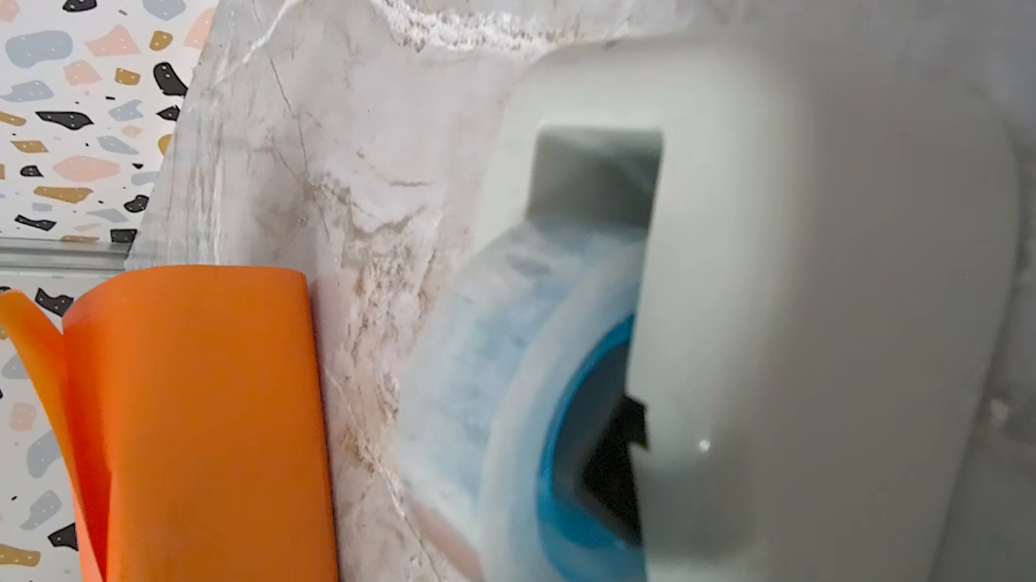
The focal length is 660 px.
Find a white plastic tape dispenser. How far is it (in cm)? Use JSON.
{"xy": [691, 380], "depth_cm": 6.5}
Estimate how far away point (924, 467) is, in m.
0.082
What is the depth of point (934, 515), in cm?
8.6
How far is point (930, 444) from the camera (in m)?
0.082
